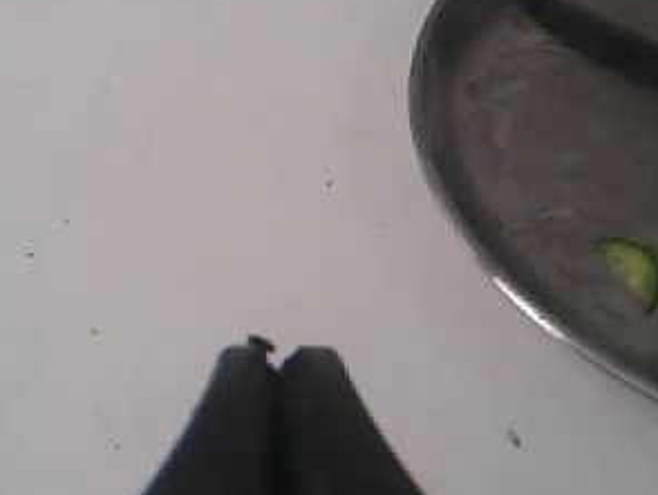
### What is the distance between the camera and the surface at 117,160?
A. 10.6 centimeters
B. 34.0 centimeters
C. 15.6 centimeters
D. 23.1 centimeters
B.

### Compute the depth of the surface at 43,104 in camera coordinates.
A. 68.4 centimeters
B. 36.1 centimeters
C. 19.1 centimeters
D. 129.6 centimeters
B.

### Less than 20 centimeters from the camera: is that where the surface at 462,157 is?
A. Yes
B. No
B.

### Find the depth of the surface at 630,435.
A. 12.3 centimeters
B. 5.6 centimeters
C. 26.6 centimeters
C.

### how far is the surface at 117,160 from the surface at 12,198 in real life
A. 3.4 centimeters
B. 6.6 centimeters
A.

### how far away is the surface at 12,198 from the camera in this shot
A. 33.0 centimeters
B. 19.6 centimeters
A.

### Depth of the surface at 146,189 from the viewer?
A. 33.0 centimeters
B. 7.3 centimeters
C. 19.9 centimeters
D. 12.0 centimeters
A.

